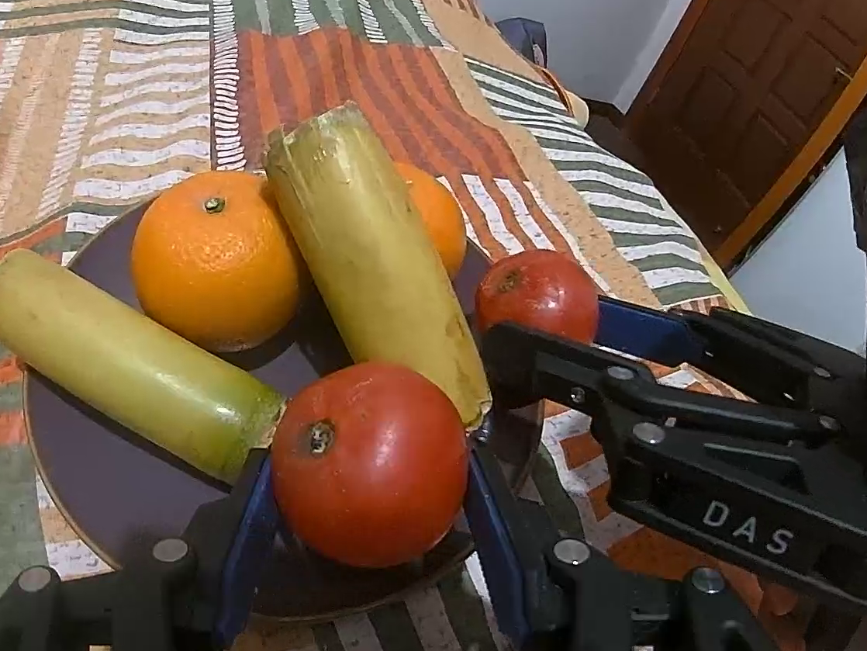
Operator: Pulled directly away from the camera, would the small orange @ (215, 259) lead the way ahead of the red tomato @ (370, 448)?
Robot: yes
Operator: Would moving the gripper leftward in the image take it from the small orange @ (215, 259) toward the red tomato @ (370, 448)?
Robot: no
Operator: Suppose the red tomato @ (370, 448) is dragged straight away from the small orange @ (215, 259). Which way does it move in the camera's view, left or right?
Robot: right
